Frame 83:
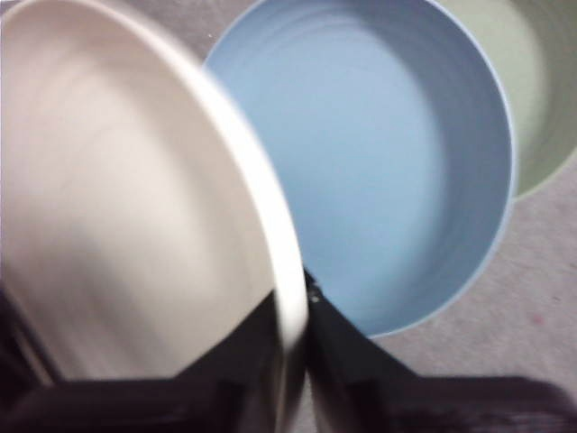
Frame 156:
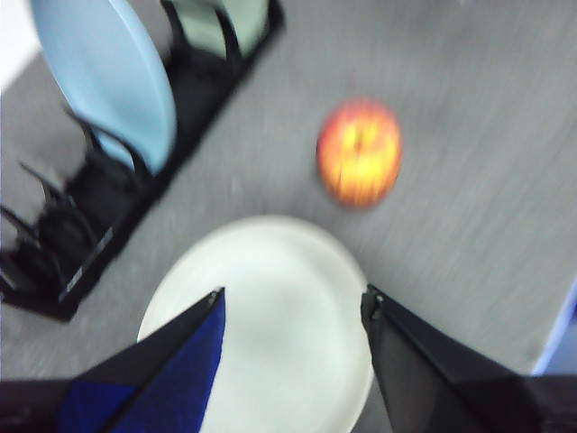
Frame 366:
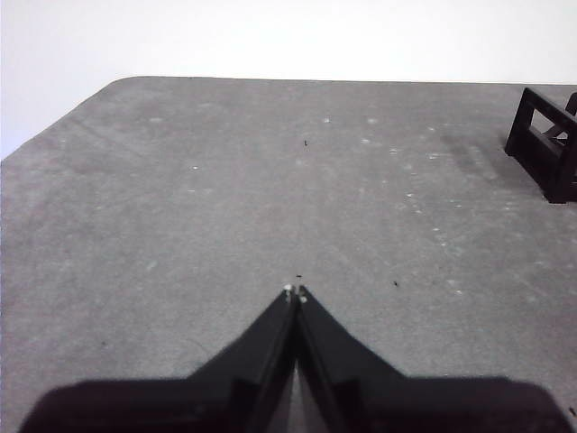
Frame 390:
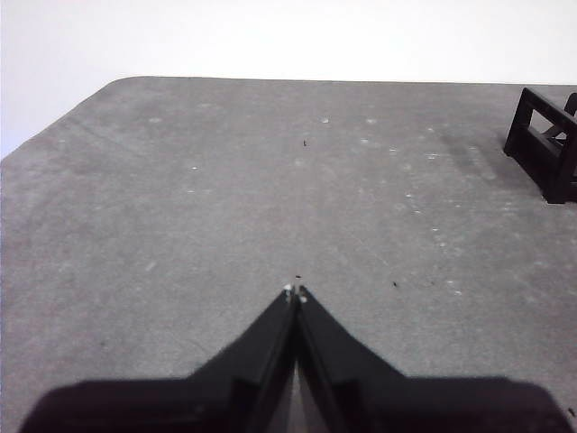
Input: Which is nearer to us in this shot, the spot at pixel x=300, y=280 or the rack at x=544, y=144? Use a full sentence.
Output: Between the spot at pixel x=300, y=280 and the rack at x=544, y=144, the one that comes first in depth is the spot at pixel x=300, y=280.
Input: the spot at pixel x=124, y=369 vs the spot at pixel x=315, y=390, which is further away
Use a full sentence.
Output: Of the pair the spot at pixel x=124, y=369 and the spot at pixel x=315, y=390, the one farther out is the spot at pixel x=124, y=369.
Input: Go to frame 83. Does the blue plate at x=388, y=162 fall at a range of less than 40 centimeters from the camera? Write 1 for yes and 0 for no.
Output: 1
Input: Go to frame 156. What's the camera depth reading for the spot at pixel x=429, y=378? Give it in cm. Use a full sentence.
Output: Judging by eye, the spot at pixel x=429, y=378 is 8.5 centimeters from the camera.
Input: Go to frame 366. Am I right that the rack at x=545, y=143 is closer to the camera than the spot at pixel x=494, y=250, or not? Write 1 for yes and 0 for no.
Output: 0
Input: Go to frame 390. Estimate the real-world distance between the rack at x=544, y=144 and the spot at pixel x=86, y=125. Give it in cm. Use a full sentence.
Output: In the real scene, the rack at x=544, y=144 and the spot at pixel x=86, y=125 are separated by 56.0 centimeters, point to point.
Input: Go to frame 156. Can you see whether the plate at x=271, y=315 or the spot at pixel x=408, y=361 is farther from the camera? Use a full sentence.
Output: In terms of distance to the camera, between the plate at x=271, y=315 and the spot at pixel x=408, y=361 the larger belongs to the plate at x=271, y=315.
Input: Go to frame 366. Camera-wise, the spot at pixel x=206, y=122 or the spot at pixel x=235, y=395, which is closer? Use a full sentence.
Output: Of the spot at pixel x=206, y=122 and the spot at pixel x=235, y=395, the camera is closer to the spot at pixel x=235, y=395.
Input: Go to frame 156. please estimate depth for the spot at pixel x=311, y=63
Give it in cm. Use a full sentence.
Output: The z-distance from the camera to the spot at pixel x=311, y=63 is 44.1 centimeters.
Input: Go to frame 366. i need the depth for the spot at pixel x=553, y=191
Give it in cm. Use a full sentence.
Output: The spot at pixel x=553, y=191 lies at roughly 40.5 centimeters from the camera.
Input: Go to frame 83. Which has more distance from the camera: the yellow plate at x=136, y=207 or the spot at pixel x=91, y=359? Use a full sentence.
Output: Of the spot at pixel x=91, y=359 and the yellow plate at x=136, y=207, the more distant from the viewpoint is the spot at pixel x=91, y=359.
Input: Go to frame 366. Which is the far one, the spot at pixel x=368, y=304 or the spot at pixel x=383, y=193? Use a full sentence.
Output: Of the pair the spot at pixel x=368, y=304 and the spot at pixel x=383, y=193, the one farther out is the spot at pixel x=383, y=193.
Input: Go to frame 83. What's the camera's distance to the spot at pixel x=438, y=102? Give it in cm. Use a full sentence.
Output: The camera is separated from the spot at pixel x=438, y=102 by 21.3 centimeters.
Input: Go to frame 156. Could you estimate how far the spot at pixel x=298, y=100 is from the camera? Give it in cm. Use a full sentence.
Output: Relative to the camera, the spot at pixel x=298, y=100 sits at a depth of 42.9 centimeters.
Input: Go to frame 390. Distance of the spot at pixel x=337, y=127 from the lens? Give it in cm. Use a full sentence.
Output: The distance between the camera and the spot at pixel x=337, y=127 comes out to 56.6 centimeters.
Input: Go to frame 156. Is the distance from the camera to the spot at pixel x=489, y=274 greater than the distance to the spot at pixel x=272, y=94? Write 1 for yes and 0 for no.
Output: 0
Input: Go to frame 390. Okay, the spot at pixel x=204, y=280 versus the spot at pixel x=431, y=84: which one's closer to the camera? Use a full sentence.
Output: Of the spot at pixel x=204, y=280 and the spot at pixel x=431, y=84, the lower depth value goes to the spot at pixel x=204, y=280.
